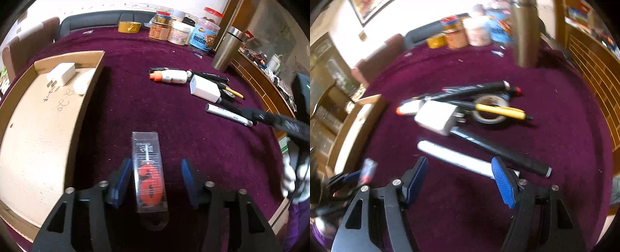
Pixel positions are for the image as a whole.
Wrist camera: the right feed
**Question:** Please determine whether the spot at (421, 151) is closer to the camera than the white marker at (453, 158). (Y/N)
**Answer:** N

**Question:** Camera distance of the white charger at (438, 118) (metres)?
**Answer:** 0.170 m

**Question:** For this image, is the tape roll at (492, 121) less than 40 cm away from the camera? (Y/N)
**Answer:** Y

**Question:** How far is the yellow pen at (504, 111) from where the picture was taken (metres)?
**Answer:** 0.147 m

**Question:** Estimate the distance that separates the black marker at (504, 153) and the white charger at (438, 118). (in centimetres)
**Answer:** 10.1 cm

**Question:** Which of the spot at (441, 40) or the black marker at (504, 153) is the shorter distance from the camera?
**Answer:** the black marker at (504, 153)

